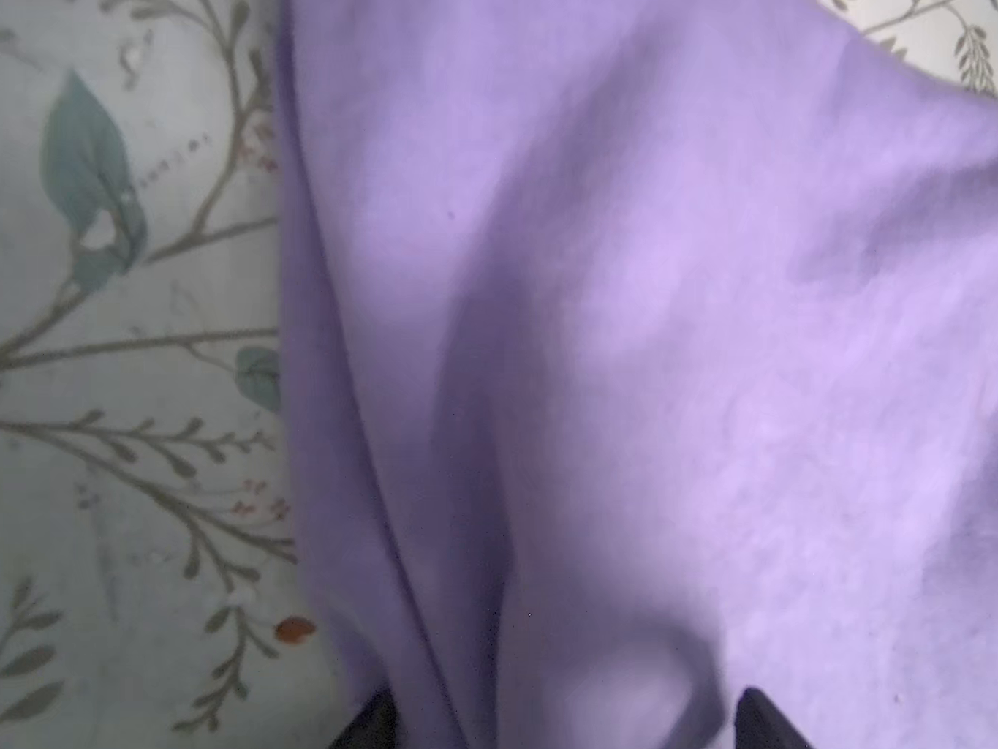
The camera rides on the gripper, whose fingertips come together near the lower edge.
(1) Need to know: does aligning with the purple cloth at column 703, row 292 require a leftward move of the jaws?
Solution: no
(2) What distance along the pointing axis separates the jaws from the purple cloth? A rough figure will do.
Solution: 3 centimeters
